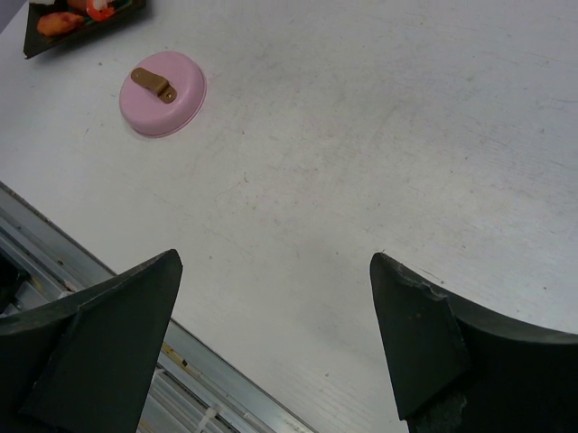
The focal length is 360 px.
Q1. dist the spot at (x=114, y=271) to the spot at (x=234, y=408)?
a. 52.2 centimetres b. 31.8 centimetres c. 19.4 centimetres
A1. c

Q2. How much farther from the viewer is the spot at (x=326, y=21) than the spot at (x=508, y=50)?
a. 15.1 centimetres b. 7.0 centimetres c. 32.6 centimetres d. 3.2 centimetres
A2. b

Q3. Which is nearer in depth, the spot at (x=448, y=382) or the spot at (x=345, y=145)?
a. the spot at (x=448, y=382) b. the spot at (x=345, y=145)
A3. a

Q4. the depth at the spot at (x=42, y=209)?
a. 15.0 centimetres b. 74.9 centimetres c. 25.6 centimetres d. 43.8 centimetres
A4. d

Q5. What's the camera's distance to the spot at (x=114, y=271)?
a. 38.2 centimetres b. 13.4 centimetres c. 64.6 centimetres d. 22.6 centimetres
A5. a

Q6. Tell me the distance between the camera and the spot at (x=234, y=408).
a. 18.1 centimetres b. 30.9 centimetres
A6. b

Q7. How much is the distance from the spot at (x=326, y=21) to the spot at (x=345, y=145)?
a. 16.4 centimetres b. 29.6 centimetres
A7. a

